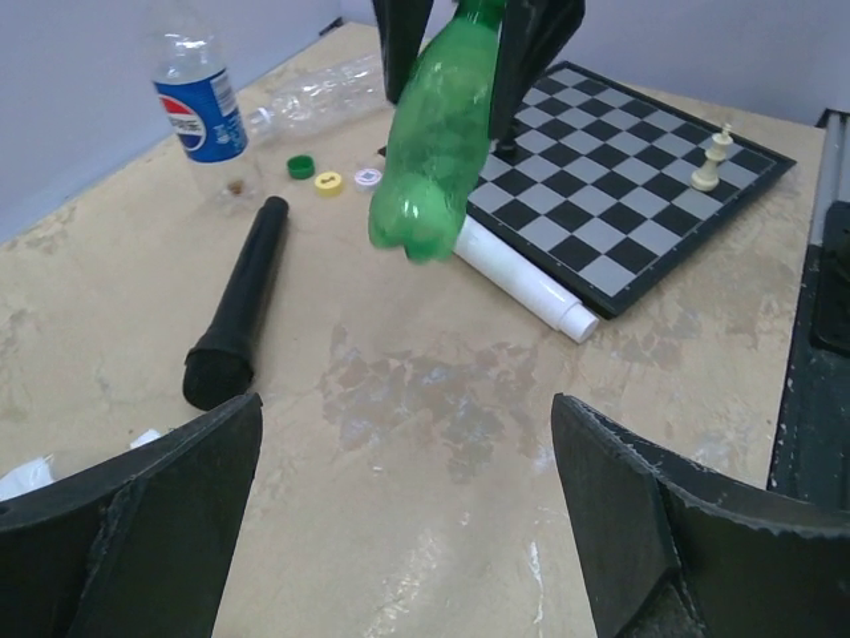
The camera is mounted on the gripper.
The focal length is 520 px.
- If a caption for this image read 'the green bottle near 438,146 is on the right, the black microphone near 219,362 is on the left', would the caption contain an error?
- no
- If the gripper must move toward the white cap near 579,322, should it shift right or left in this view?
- right
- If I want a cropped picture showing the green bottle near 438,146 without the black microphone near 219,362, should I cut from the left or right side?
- left
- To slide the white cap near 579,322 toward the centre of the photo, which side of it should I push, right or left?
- right
